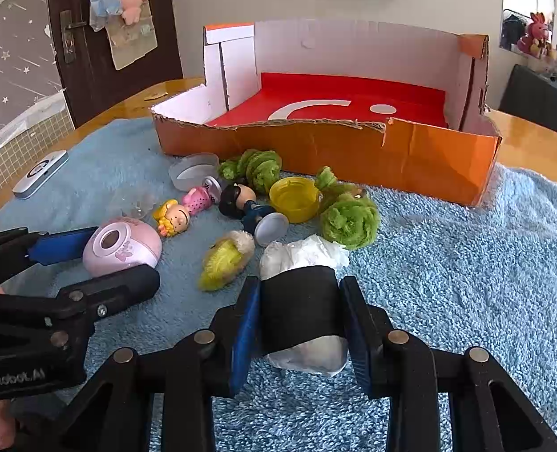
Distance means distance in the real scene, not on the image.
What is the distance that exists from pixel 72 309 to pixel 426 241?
0.175 metres

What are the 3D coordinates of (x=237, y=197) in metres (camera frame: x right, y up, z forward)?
(-0.025, 0.017, 0.165)

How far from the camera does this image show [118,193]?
0.211 m

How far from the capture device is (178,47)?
4.511 feet

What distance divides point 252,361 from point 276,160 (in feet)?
0.409

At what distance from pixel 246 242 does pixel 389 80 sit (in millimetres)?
293

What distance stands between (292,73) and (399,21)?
101.8cm

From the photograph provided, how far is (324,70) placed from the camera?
12.58 inches

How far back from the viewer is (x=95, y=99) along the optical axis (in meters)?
1.001

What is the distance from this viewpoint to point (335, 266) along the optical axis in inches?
4.73

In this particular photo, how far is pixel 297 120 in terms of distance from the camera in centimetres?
14.8

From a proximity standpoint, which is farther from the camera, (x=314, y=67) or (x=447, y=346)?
(x=314, y=67)

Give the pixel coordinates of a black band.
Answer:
(301, 309)

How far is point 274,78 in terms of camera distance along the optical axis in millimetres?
351

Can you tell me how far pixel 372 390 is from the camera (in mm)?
62

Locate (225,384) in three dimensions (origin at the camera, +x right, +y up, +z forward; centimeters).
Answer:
(-1.5, -4.2, 6.4)

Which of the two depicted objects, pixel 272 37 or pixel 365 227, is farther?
pixel 272 37
